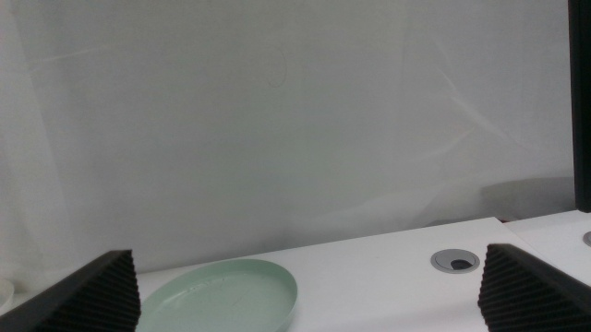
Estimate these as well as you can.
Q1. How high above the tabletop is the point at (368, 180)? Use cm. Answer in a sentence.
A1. Relative to the tabletop, the height of the point at (368, 180) is 7.7 cm.

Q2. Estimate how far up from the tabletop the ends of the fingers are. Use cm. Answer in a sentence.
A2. To bring its tips level with the tabletop, the hand must descend 20.5 cm.

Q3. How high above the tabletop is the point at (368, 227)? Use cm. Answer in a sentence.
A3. The point at (368, 227) is 0.0 cm above the tabletop.

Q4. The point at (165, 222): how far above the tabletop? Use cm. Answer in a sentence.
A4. Measured up from the tabletop, the point at (165, 222) is at 6.0 cm.

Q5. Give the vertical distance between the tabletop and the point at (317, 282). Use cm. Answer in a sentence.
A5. Measured up from the tabletop, the point at (317, 282) is at 0.0 cm.

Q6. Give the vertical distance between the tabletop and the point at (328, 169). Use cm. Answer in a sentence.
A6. Relative to the tabletop, the height of the point at (328, 169) is 10.4 cm.

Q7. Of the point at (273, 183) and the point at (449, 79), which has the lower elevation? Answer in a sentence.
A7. Of the point at (273, 183) and the point at (449, 79), the point at (273, 183) is lower.

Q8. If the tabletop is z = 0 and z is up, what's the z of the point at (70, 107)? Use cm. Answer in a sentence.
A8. Relative to the tabletop, the height of the point at (70, 107) is 23.9 cm.

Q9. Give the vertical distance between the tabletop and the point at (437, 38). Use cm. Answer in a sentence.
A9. The point at (437, 38) is 27.0 cm above the tabletop.

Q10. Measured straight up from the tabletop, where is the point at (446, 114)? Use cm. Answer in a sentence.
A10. The point at (446, 114) is 16.1 cm above the tabletop.

